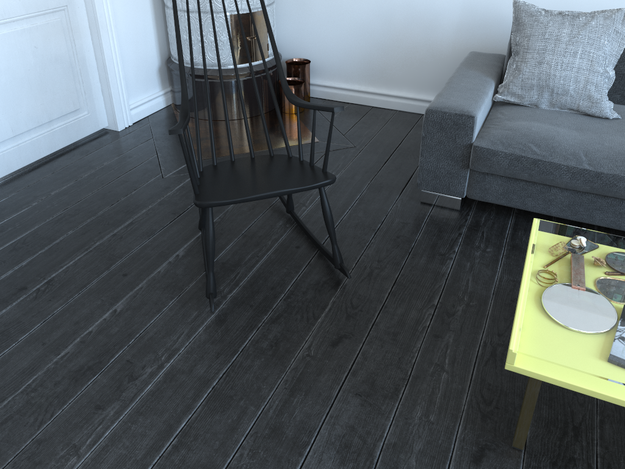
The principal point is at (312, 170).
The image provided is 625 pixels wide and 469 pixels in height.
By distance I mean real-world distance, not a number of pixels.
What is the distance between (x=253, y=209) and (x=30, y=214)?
1025 millimetres

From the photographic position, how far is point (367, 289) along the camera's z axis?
6.56 feet

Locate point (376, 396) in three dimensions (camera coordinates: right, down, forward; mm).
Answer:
(189, 663, 1576)

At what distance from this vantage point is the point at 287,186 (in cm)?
189

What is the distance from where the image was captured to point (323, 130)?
3.33 m

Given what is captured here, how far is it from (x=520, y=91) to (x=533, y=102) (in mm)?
77

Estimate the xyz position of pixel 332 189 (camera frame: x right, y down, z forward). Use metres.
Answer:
(0.10, 0.10, 2.67)

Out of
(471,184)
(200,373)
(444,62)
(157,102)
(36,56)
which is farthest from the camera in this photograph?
(157,102)

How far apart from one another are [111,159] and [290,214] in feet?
3.87

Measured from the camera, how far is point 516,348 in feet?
18.2

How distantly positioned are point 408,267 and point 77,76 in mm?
2169

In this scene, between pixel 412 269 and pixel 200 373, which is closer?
pixel 200 373

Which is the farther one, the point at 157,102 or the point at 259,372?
the point at 157,102

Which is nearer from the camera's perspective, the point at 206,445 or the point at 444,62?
the point at 206,445

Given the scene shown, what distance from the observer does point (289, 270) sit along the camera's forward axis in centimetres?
210

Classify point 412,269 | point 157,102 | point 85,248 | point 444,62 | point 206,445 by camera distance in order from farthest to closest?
point 157,102 → point 444,62 → point 85,248 → point 412,269 → point 206,445

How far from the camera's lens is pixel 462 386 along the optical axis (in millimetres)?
1608

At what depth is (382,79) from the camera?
11.8 feet

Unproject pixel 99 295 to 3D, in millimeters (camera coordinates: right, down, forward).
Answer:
(-785, 459, 1979)

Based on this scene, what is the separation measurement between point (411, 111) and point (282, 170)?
68.2 inches

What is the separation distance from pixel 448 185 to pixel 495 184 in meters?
0.20

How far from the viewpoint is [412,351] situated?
5.68 ft

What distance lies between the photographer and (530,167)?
220 cm
